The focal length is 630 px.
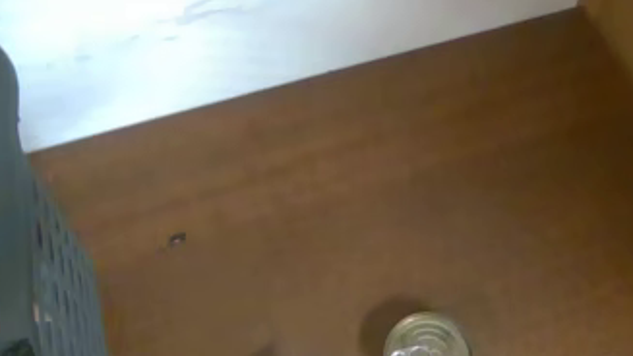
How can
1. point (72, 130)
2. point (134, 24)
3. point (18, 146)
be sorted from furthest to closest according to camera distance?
point (72, 130)
point (134, 24)
point (18, 146)

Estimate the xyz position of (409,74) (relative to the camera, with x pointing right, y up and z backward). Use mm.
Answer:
(107, 118, -705)

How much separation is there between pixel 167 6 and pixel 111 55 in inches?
3.00

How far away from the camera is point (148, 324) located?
1.931ft

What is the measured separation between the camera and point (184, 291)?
0.601 metres

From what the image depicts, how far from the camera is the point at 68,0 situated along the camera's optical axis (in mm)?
525

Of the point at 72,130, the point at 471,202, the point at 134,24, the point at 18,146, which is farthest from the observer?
the point at 72,130

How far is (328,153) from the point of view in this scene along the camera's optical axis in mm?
662

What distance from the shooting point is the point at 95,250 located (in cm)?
62.6

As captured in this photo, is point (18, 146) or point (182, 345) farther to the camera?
point (182, 345)

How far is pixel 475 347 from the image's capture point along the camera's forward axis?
1.839ft

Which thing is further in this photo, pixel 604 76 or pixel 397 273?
pixel 604 76

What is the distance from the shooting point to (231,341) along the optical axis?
1.890 feet

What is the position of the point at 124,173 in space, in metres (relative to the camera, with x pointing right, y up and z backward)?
(-0.195, 0.006, -0.664)

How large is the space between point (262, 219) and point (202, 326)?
0.115 metres

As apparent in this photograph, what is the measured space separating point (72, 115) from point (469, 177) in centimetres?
40.9

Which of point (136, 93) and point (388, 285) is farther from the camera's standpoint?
point (136, 93)

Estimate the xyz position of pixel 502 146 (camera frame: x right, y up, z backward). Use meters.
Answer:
(0.198, 0.034, -0.654)

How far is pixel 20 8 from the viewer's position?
51.7 cm

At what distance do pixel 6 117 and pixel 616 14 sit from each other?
2.065ft

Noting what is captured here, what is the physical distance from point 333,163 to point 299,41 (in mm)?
132

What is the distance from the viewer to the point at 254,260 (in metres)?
0.610

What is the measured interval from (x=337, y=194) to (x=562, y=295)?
9.28 inches
